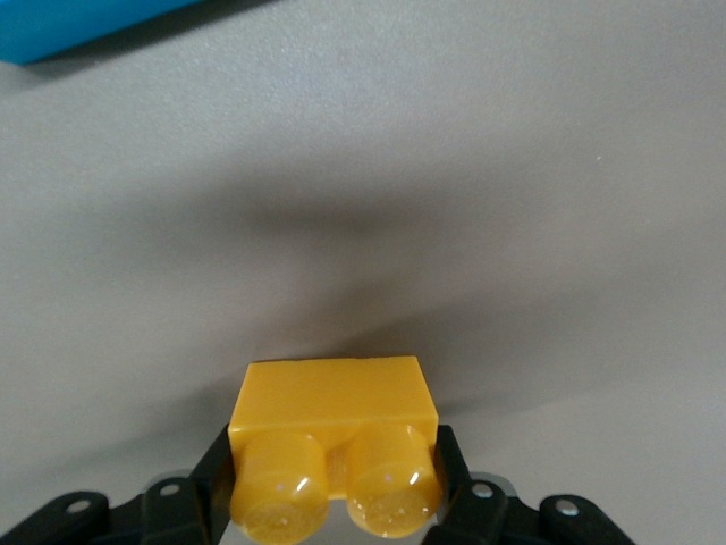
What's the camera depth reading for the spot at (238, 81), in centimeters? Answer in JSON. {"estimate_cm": 13.0}
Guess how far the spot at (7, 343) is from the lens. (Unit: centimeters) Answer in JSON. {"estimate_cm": 14.7}
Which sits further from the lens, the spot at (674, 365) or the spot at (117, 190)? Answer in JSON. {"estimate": "spot at (674, 365)"}
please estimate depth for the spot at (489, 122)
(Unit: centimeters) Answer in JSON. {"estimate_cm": 14.2}
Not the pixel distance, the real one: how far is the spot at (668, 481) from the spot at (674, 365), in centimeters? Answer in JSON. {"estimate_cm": 6.3}
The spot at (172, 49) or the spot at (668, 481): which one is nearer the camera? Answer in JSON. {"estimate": "spot at (172, 49)"}
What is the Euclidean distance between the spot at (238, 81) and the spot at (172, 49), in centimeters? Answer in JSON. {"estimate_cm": 2.0}
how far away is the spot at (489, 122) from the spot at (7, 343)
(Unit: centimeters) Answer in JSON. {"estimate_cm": 17.7}
